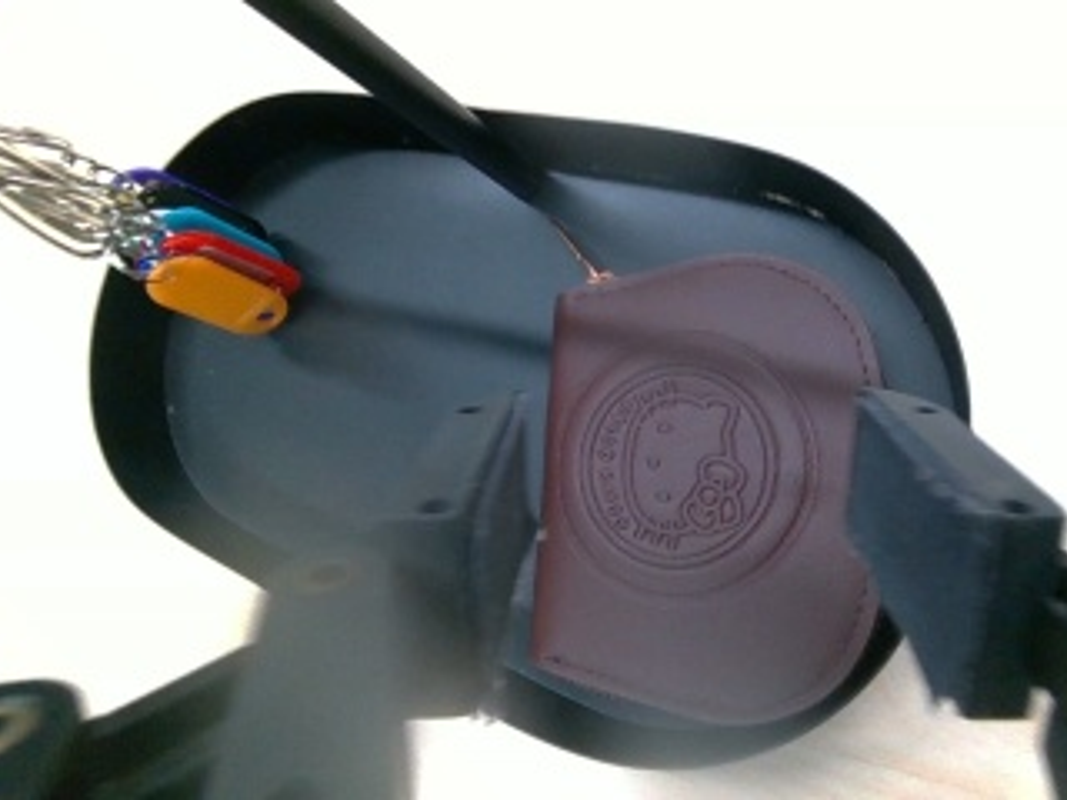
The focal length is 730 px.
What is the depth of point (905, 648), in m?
0.172
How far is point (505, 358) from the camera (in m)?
0.226
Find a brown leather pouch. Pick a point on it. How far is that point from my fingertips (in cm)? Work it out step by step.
Where the fingertips would meet: pixel (683, 441), depth ~ 11.2 cm
Brown leather pouch: pixel (701, 591), depth ~ 16.4 cm
Ahead = object depth - fingertip depth = 16.4 - 11.2 = 5.2 cm
Right of the fingertips ~ 0.8 cm
Down from the fingertips ~ 3.7 cm
Distance = sqrt(ahead**2 + right**2 + down**2) = sqrt(5.2**2 + 0.8**2 + 3.7**2) = 6.4 cm
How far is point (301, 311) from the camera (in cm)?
26.5
